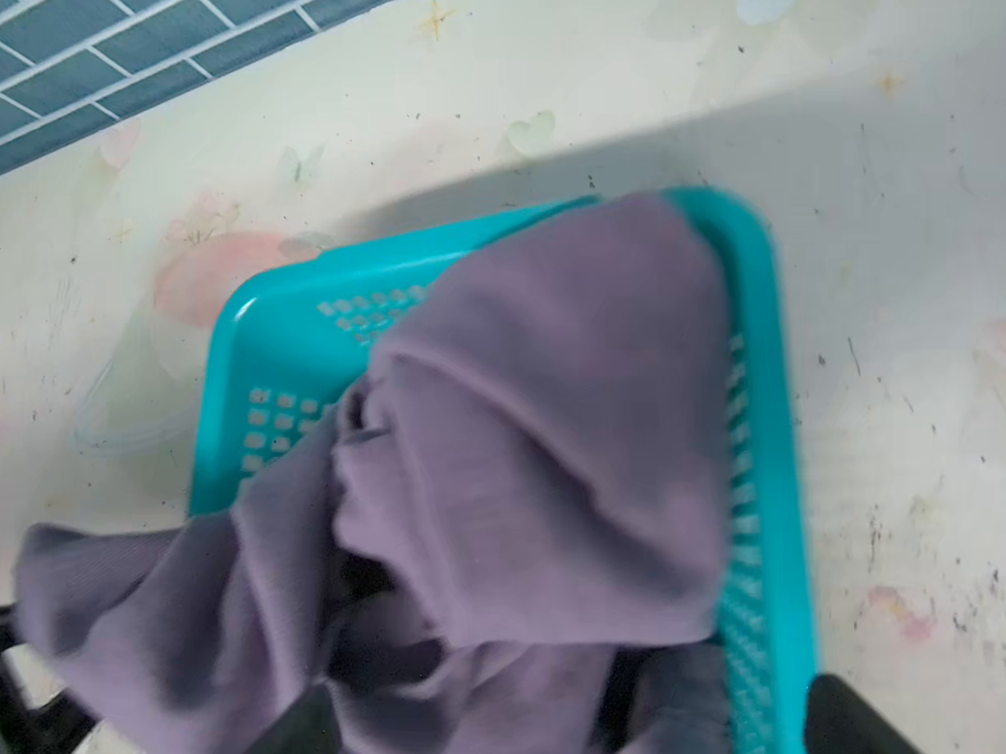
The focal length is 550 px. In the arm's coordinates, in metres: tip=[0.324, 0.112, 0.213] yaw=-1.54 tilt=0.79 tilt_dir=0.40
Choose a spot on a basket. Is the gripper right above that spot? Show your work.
Basket: at (303, 322)
Spot straight below the gripper: (698, 597)
Offset right in the picture ≈ -0.186 m
Offset up in the picture ≈ 0.131 m
Picture right, in the arm's axes = (cos(yaw), sin(yaw)) = (cos(-1.54), sin(-1.54)) = (0.031, -1.000)
Picture up, in the arm's axes = (-sin(yaw), cos(yaw)) = (1.000, 0.031)
Move = offset right × picture right + offset up × picture up = -0.186 × (0.031, -1.000) + 0.131 × (1.000, 0.031) = (0.125, 0.190) m
New position = tip + move = (0.324, 0.112) + (0.125, 0.190) = (0.449, 0.302) m
Length of the move = √(0.125² + 0.190²) = 0.227 m
Lined up (within 0.02 m)? 0.227 ≥ 0.02, so no
